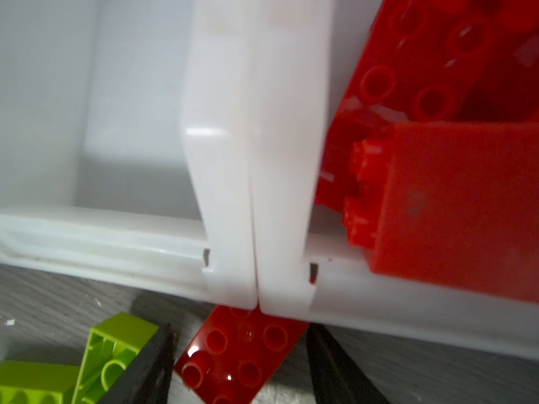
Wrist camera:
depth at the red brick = 8.7 centimetres
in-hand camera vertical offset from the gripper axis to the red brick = 0.3 centimetres down
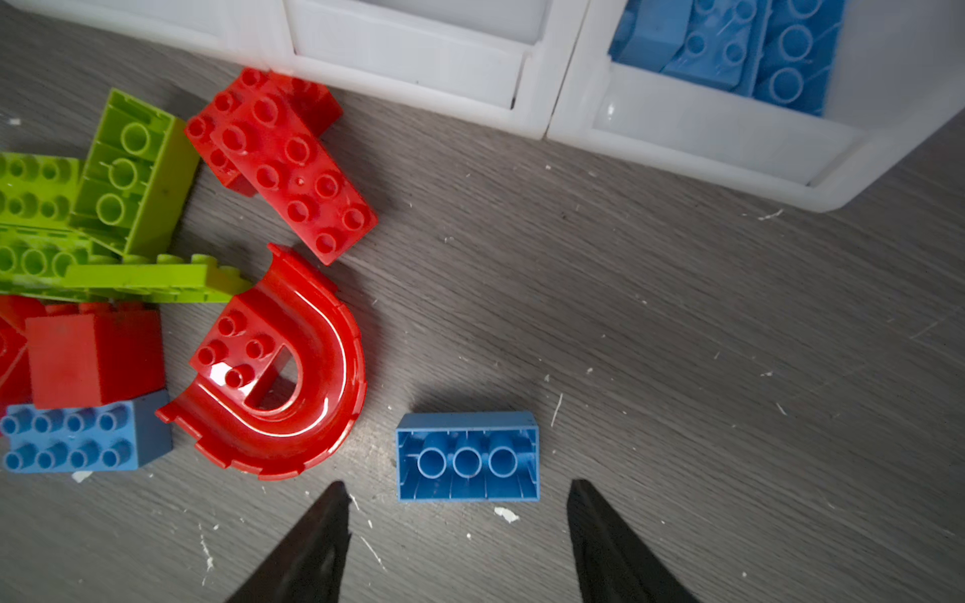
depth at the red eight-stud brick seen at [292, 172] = 14.0 centimetres
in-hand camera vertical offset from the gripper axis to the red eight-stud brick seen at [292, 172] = 7.0 centimetres up
